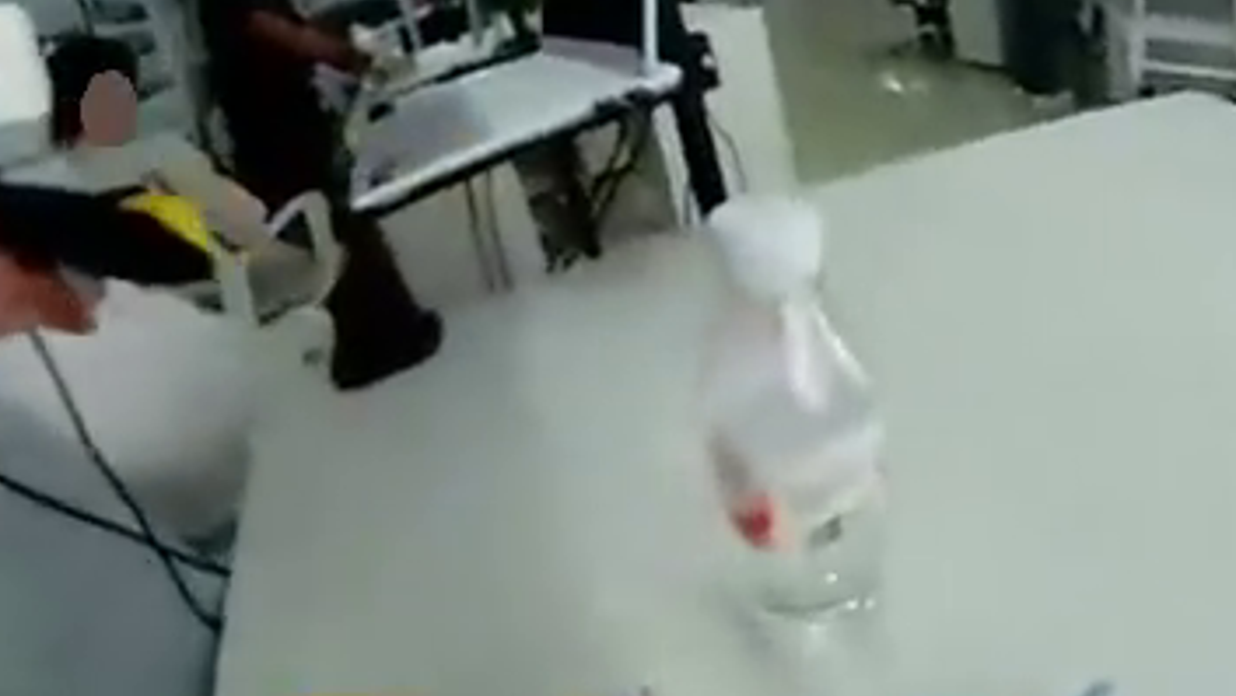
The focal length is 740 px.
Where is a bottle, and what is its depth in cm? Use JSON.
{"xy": [789, 407], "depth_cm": 21.1}
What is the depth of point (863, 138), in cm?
291.8
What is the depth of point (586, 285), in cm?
59.7
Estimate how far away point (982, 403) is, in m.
0.370
